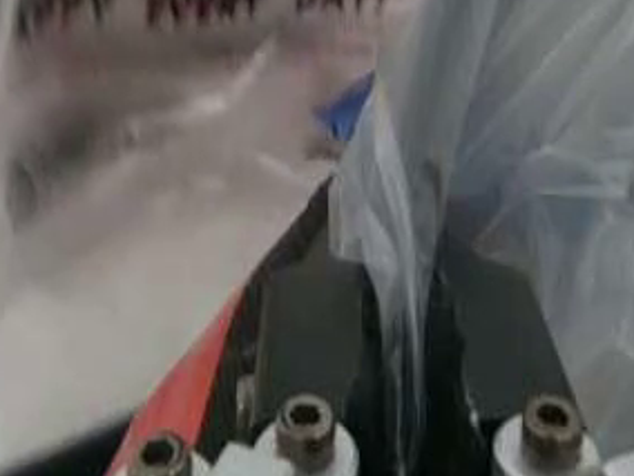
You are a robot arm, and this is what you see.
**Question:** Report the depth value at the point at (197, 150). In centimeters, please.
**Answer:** 42 cm.

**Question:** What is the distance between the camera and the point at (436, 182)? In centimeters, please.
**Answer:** 13 cm.

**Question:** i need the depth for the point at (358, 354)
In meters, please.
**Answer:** 0.10 m.

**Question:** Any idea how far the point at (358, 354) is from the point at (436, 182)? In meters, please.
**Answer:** 0.04 m.

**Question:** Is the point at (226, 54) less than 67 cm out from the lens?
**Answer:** Yes.

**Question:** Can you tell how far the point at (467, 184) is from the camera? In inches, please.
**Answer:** 6 in.

